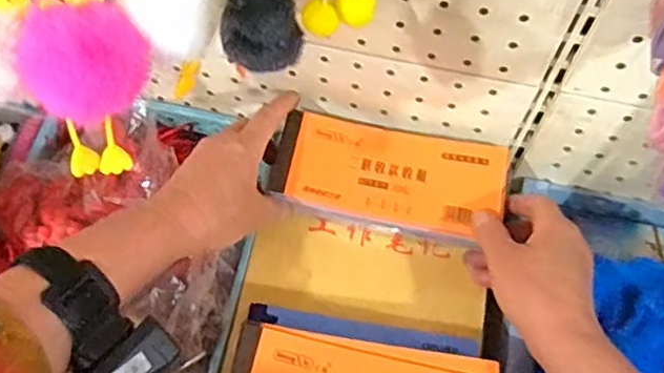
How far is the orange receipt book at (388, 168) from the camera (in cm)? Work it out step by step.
Edge pixels: (269, 154), (505, 198)
Physical size ≈ 18.6 cm
Size in the image = √((505 - 269)² + (198 - 154)²) = 240 px
Focal length ≈ 670 px
Depth = focal length · physical size / size in the image = 670 · 18.6 / 240 = 51.9 cm
